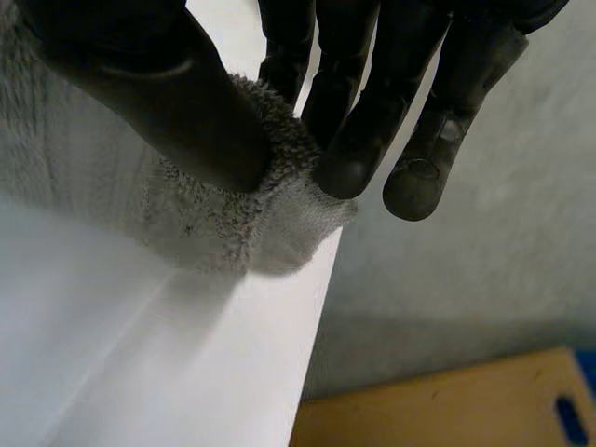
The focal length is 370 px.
**Question:** How far away does the spot at pixel column 247, row 41 sit from the point where this was shot in cm?
**Answer:** ~51.2 cm

**Question:** How far does the spot at pixel column 231, row 28 lie from the point of view of this shot in cm?
**Answer:** ~48.7 cm

**Question:** How far away does the spot at pixel column 226, row 56 sit from the point where this was shot in cm?
**Answer:** ~46.2 cm

**Question:** How much distance lies between the spot at pixel column 247, row 41 and the spot at pixel column 231, row 28, point to point in cm?
**Answer:** ~3.1 cm

